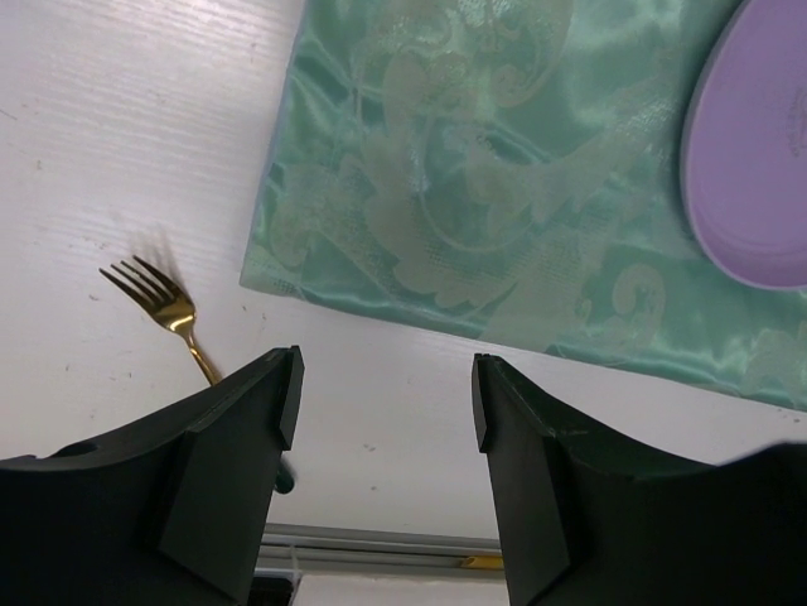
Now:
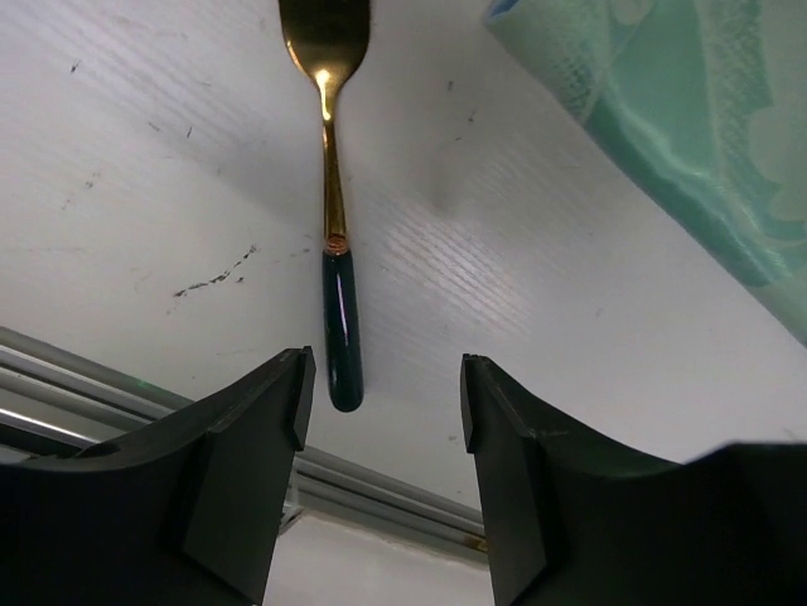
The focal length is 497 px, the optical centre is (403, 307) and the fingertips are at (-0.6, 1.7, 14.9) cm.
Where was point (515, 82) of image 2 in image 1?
[271, 297]
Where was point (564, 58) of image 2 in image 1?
[277, 287]
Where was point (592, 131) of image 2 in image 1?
[317, 304]
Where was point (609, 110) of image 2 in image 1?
[314, 296]
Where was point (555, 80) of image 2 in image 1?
[280, 295]
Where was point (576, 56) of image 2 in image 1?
[281, 285]
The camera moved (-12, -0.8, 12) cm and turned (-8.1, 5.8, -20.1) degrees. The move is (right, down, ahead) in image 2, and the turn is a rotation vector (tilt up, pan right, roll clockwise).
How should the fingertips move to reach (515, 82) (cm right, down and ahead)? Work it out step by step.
Match in image 1: (271, 297)
Lens distortion: small
With the camera's turn undone = (271, 297) rotated by (8.1, -5.8, 20.1) degrees = (238, 169)
Disparity in x = 238 − 515 = -277 px
Pixels from centre = 238 − 403 = -165 px
Depth = (focal length × move right − pixels from centre × move ahead) ÷ disparity = (497 × (-12) − (-165) × 12) ÷ (-277) = (-5964 − (-1980)) ÷ (-277) = -3984 ÷ (-277) = 14.4 cm
Right of the camera = (x − centre x) × depth ÷ focal length = (515 − 403) × 14.4 ÷ 497 = 3.2 cm
Down from the camera = (y − centre y) × depth ÷ focal length = (82 − 307) × 14.4 ÷ 497 = -6.5 cm
From the fingertips = (right, down, depth) − fingertips = (3.2, -6.5, 14.4) − (-0.6, 1.7, 14.9) = (3.8, -8.2, -0.5) cm
Between the fingers? no
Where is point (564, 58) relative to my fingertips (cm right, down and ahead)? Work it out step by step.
Match in image 1: (277, 287)
Lens distortion: small
With the camera's turn undone = (277, 287) rotated by (8.1, -5.8, 20.1) degrees = (247, 162)
Disparity in x = 247 − 564 = -317 px
Pixels from centre = 247 − 403 = -156 px
Depth = (focal length × move right − pixels from centre × move ahead) ÷ disparity = (497 × (-12) − (-156) × 12) ÷ (-317) = (-5964 − (-1872)) ÷ (-317) = -4092 ÷ (-317) = 12.9 cm
Right of the camera = (x − centre x) × depth ÷ focal length = (564 − 403) × 12.9 ÷ 497 = 4.2 cm
Down from the camera = (y − centre y) × depth ÷ focal length = (58 − 307) × 12.9 ÷ 497 = -6.5 cm
From the fingertips = (right, down, depth) − fingertips = (4.2, -6.5, 12.9) − (-0.6, 1.7, 14.9) = (4.8, -8.2, -2.0) cm
Between the fingers? no
